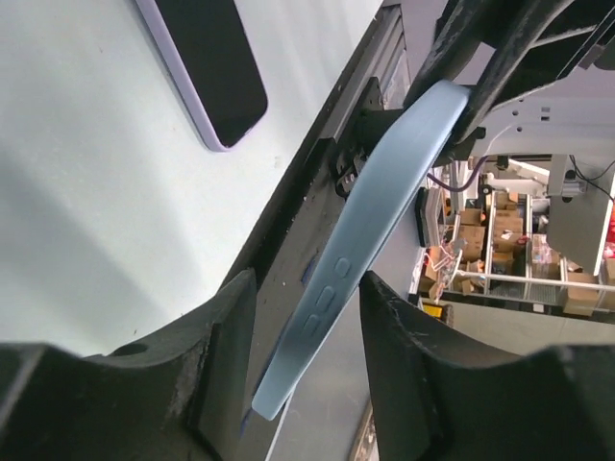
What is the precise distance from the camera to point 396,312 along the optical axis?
9.7 centimetres

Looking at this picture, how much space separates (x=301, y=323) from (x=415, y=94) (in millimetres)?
84

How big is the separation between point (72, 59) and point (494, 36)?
0.181 m

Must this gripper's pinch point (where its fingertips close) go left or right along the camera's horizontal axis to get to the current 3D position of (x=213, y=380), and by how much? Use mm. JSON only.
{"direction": "left", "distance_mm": 20}

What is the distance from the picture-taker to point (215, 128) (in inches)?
9.76

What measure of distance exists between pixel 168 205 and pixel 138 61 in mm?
82

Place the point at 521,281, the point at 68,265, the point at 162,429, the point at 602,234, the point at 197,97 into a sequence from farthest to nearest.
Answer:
the point at 521,281, the point at 602,234, the point at 197,97, the point at 68,265, the point at 162,429

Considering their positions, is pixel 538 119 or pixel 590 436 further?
pixel 538 119

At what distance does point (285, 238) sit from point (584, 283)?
4.401 metres

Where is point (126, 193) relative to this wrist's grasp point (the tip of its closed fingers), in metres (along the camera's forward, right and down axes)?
(0.055, -0.099, -0.040)

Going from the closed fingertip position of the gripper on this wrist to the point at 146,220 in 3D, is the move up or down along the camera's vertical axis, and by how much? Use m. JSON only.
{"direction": "up", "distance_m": 0.025}

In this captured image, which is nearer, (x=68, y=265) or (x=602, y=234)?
(x=68, y=265)

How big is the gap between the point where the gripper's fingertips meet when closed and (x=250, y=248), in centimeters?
17.1

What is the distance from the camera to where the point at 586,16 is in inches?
5.80

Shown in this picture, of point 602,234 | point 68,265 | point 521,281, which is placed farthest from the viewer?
point 521,281

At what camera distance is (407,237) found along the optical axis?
804mm

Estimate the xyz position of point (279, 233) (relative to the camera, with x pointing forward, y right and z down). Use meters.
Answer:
(0.353, -0.030, 0.000)

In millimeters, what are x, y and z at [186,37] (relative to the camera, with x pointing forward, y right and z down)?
(221, -74, -116)

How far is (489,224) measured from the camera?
13.562 ft

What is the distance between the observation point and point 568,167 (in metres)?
0.892

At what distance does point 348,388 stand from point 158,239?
0.398m

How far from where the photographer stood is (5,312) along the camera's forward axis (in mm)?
157

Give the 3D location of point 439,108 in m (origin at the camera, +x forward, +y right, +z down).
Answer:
(0.107, 0.037, -0.036)

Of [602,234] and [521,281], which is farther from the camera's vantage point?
[521,281]

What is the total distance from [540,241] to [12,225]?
14.994ft

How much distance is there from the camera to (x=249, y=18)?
0.290m

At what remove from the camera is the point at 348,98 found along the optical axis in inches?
18.86
